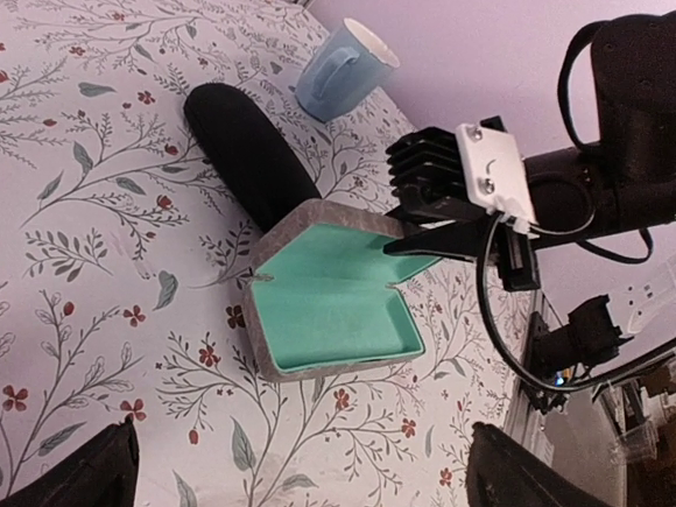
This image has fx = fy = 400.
Which gripper-frame move puts the fingers right at the pale blue mug near column 353, row 61? Report lengths in cm. Reply in plain English.
5.4 centimetres to the right, 10.2 centimetres up and 35.9 centimetres forward in the hand's frame.
